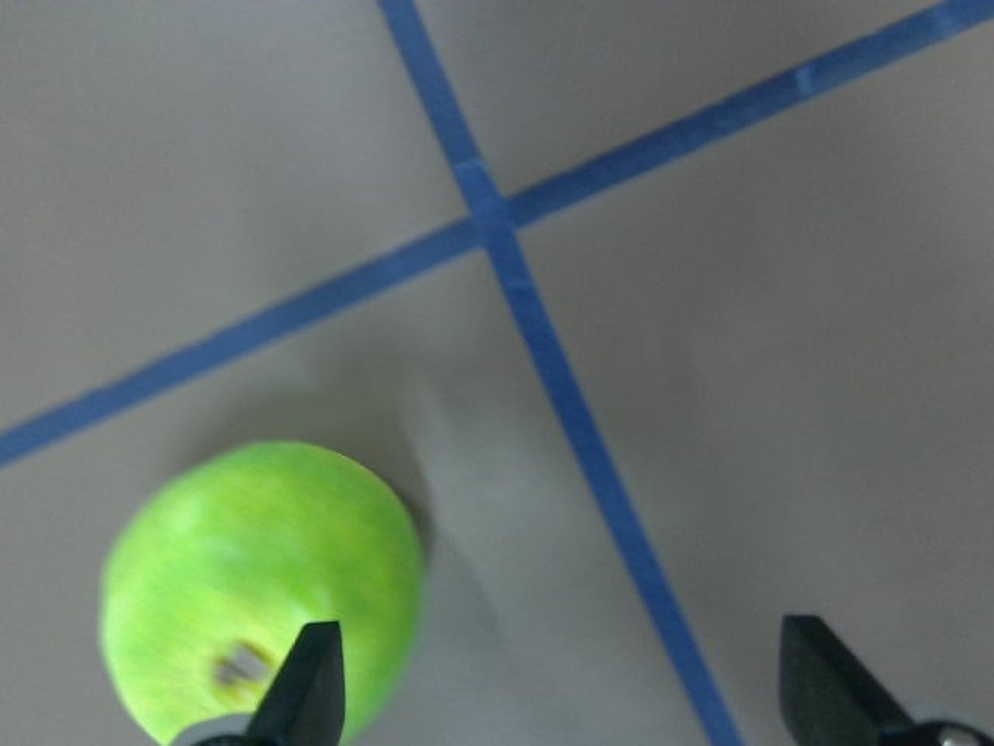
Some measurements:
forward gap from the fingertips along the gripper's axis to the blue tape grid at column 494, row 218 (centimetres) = 7
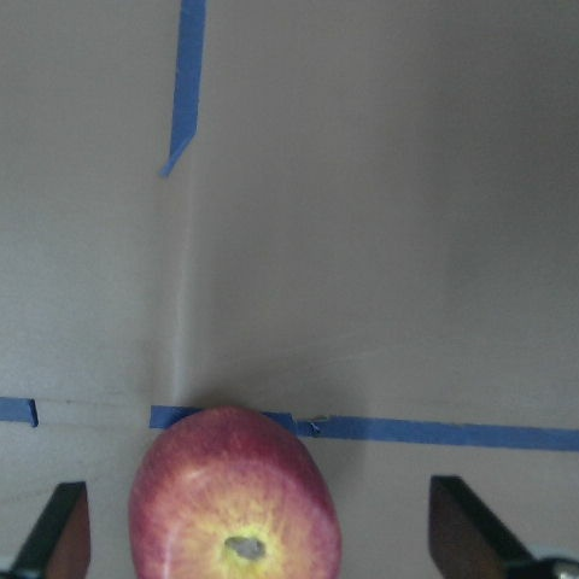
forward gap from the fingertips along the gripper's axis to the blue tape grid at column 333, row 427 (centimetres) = 8
